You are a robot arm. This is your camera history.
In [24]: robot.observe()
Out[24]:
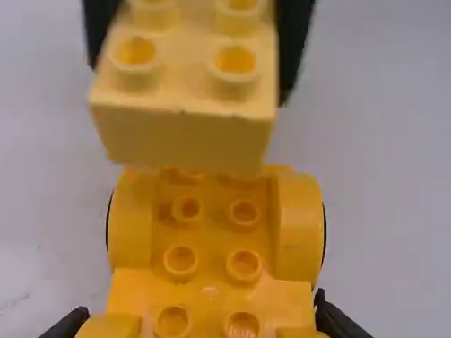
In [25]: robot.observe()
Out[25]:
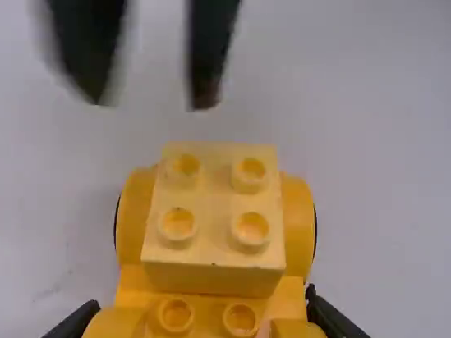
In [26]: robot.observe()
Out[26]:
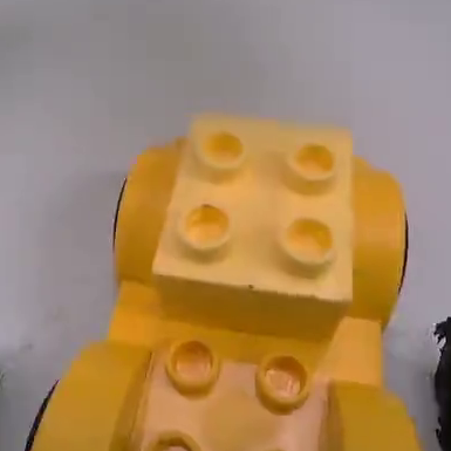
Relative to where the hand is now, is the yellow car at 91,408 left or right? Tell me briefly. Confirmed: left.
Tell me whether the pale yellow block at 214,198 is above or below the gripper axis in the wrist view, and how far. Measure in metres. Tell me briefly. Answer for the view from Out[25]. It's 0.038 metres up.
